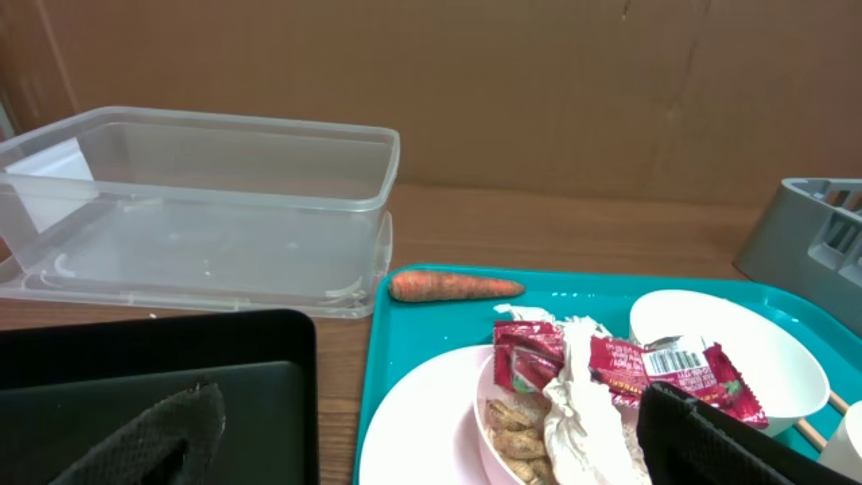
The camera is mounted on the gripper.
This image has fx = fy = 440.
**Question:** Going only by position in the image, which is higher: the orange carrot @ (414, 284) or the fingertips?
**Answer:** In the image, the orange carrot @ (414, 284) appears higher than the fingertips.

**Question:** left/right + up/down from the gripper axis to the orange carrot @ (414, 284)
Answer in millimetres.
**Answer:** Move the gripper 15 millimetres left and 121 millimetres down.

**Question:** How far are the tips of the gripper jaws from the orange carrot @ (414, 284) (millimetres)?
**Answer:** I'd put it at 273 millimetres.

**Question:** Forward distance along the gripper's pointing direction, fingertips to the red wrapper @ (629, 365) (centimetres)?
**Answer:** Something like 13.1 centimetres.

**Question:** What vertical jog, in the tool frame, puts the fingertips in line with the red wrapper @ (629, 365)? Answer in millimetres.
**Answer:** The TCP, moving up or down in the gripper's own frame to center on the red wrapper @ (629, 365), needs to go 108 millimetres down.

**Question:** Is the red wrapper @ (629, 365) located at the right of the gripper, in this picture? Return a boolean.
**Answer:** true

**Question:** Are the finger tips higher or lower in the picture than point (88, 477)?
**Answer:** The finger tips are higher in the picture.

